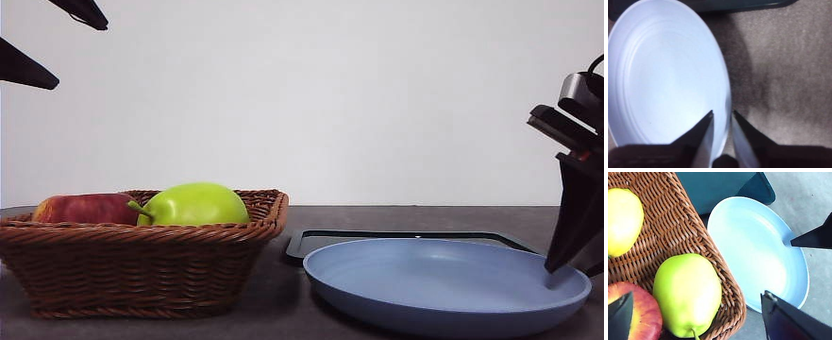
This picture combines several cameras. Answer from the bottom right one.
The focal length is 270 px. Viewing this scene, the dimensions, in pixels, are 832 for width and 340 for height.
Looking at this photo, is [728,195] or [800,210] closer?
[728,195]

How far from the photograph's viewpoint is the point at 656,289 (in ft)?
0.84

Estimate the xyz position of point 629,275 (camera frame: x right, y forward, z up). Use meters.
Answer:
(-0.101, 0.293, -0.022)

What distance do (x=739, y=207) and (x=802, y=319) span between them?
376 mm

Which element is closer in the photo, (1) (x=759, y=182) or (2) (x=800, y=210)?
(1) (x=759, y=182)

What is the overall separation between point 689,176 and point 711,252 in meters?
0.18

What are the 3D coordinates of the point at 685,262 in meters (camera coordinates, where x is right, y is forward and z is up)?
(-0.034, 0.261, -0.007)

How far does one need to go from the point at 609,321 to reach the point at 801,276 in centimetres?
41.5

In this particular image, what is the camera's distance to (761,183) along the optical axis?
53.6cm

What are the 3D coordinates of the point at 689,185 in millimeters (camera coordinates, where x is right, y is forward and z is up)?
(-48, 417, 113)

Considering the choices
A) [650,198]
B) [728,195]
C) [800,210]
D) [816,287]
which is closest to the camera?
[650,198]

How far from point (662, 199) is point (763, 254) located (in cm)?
20.2

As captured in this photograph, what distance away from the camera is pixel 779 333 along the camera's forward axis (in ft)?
0.31

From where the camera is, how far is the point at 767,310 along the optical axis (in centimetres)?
10.4

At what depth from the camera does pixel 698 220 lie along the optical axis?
312 millimetres

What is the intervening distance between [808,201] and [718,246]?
0.32m

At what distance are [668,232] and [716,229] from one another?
104 millimetres

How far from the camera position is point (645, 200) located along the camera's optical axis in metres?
0.33

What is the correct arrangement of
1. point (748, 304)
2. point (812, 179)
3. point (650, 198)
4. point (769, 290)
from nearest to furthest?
point (650, 198), point (748, 304), point (769, 290), point (812, 179)

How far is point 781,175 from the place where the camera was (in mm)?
597

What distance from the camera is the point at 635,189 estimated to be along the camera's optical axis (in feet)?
1.12

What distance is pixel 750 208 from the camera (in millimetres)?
459

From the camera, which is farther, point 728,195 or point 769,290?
point 728,195
